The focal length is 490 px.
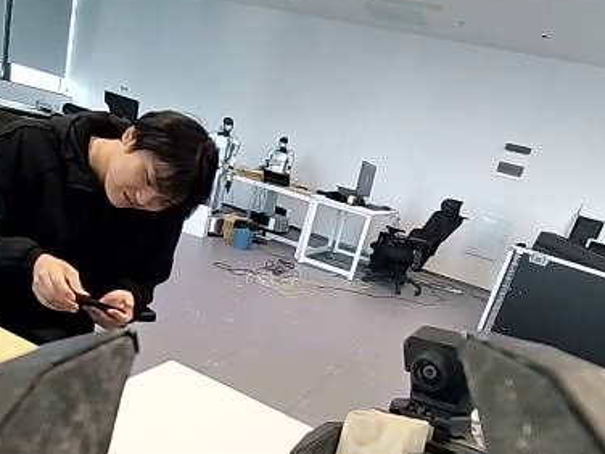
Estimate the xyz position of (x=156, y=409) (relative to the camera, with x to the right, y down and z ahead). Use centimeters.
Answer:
(-18.9, 23.6, 59.9)

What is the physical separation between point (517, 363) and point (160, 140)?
35.37 inches

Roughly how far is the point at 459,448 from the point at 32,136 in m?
1.010

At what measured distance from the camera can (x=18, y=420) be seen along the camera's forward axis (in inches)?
2.26

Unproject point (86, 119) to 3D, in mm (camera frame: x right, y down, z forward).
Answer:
(-442, -214, 1026)

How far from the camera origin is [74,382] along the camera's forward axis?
0.070 meters

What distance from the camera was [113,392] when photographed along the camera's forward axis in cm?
8.1

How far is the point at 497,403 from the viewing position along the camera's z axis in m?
0.077

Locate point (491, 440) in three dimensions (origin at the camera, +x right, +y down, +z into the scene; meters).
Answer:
(0.032, 0.036, 0.079)

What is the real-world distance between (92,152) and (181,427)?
0.639 metres

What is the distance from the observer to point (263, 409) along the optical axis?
666 millimetres

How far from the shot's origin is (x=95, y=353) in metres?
0.076

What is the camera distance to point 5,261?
88.3cm

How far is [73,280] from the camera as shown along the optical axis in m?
0.852

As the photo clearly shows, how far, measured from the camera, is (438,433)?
268 millimetres
